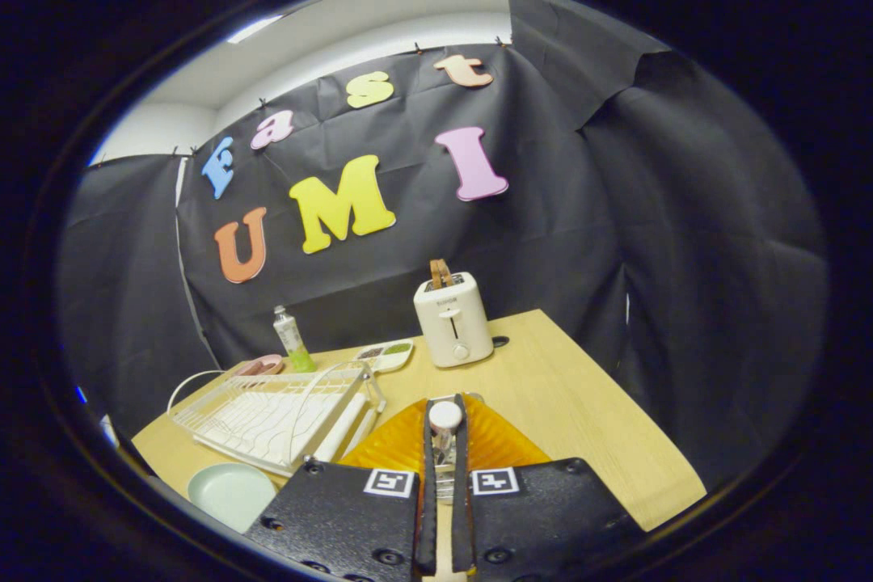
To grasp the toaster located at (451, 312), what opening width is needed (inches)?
Around 4.5 in, I'd say.
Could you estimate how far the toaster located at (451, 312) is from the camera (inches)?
Maybe 17.3 in.
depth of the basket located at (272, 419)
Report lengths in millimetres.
Depth: 336 mm.
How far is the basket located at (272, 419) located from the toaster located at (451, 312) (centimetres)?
approx 40.4 cm
